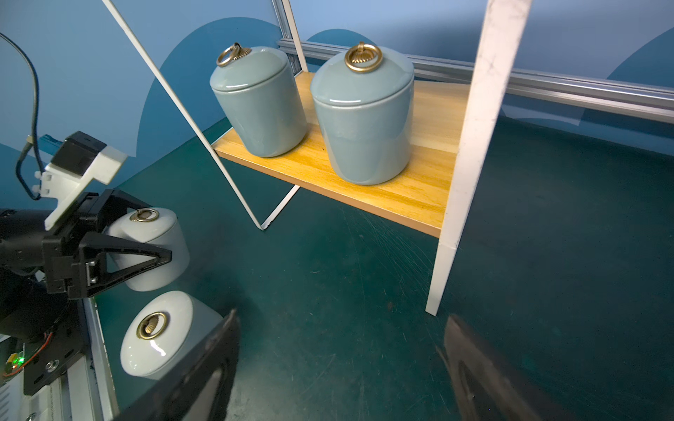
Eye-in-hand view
Please give distance of point (x=309, y=369) from the white canister @ (x=153, y=233). Answer in inches. Answer in JSON. -> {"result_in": 9.2}
If I drew a straight line from point (x=158, y=251) to point (x=175, y=322), how long would it be (inches)? Answer in JSON. -> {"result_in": 3.1}
How far back from the lens is the white canister @ (x=153, y=233) (inches)? Answer in JSON. -> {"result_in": 10.8}
How far away does point (x=507, y=271) sit from the point where this was shot (inches)? Answer in JSON. -> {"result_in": 12.0}
Verify: point (x=309, y=369) has smaller depth from the camera than point (x=113, y=59). Answer in JSON. -> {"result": true}
I'm wondering how far point (x=599, y=391) is from point (x=113, y=59). Answer in inches. Answer in JSON. -> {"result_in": 36.9}
